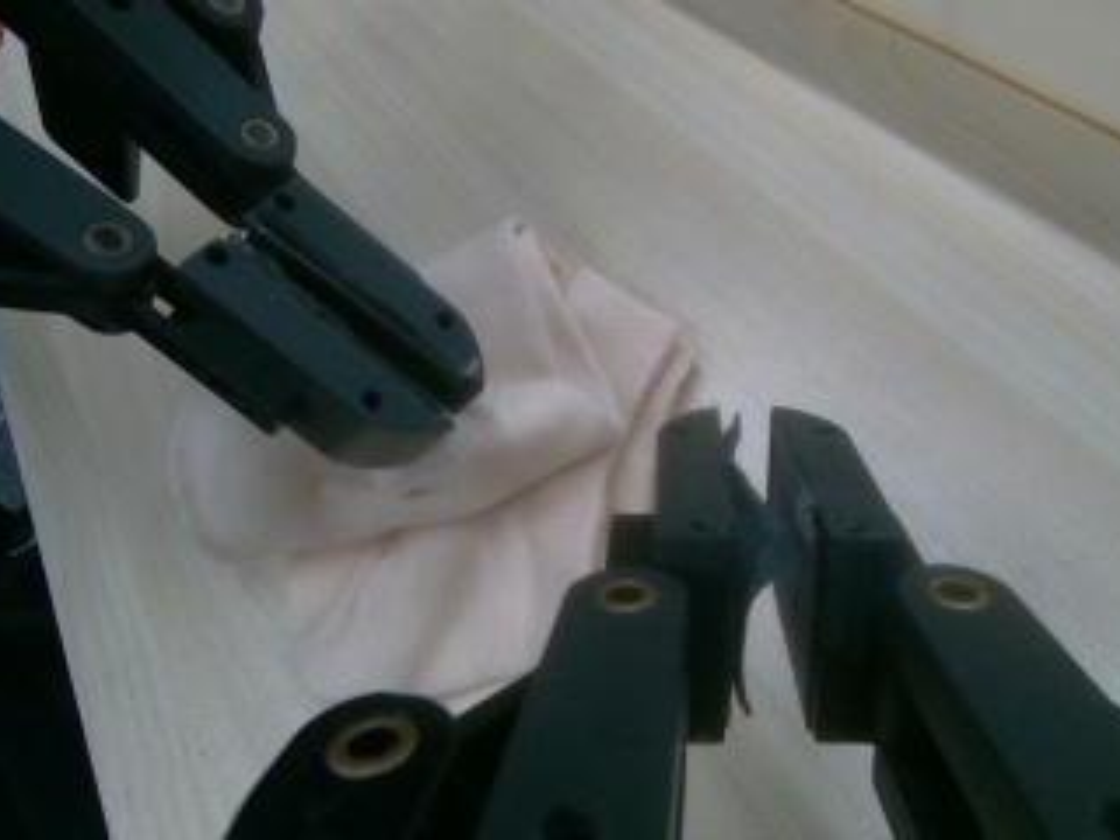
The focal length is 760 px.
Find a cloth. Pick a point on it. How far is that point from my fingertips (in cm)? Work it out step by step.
Where the fingertips would meet: at (734, 464), depth ≈ 11.2 cm
Cloth: at (435, 551), depth ≈ 16.0 cm
Ahead = object depth − fingertip depth = 16.0 − 11.2 = 4.8 cm
Right of the fingertips ≈ -5.9 cm
Down from the fingertips ≈ 2.1 cm
Total distance = √(ahead² + right² + down²) = √(4.8² + (-5.9)² + 2.1²) = 7.9 cm
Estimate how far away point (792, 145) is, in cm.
19.5
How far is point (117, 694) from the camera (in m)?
0.158
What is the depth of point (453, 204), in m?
0.210
